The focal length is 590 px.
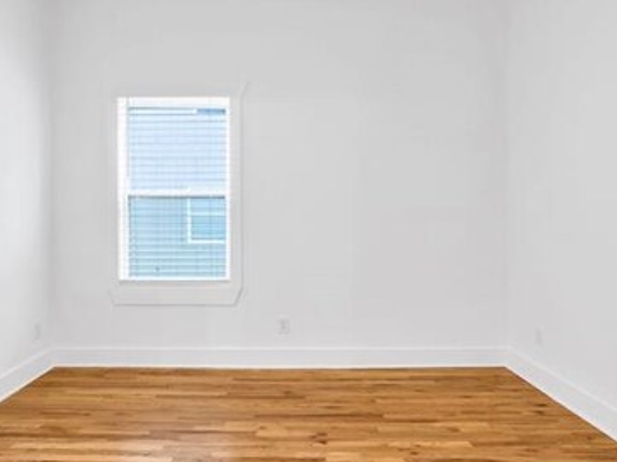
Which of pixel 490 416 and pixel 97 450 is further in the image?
pixel 490 416

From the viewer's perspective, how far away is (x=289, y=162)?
4.76m

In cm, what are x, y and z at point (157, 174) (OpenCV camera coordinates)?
(-124, -47, 475)

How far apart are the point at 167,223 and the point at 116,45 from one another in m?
1.50

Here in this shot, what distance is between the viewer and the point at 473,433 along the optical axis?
3347 millimetres

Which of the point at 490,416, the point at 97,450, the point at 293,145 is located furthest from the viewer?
the point at 293,145

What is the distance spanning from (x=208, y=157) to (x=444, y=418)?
8.65 feet

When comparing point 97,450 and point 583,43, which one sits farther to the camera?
point 583,43

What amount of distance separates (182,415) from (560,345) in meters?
2.46

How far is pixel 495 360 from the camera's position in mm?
4852

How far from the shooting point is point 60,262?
466 centimetres

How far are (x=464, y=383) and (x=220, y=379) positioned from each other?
1773 millimetres

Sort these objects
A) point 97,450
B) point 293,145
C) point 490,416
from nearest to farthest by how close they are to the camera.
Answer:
1. point 97,450
2. point 490,416
3. point 293,145

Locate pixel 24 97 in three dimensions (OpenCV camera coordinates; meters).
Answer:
(-2.06, -0.97, 4.13)

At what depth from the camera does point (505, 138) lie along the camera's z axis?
486cm

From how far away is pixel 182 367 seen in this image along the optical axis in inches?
184

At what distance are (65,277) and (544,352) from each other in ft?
12.0

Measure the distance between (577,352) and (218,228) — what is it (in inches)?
106

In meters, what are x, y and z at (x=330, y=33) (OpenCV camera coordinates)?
(0.17, -1.59, 4.77)

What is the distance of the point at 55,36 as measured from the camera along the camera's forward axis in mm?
4643

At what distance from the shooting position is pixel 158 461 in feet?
9.34

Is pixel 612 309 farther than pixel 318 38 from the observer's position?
No

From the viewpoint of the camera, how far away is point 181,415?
3.54m
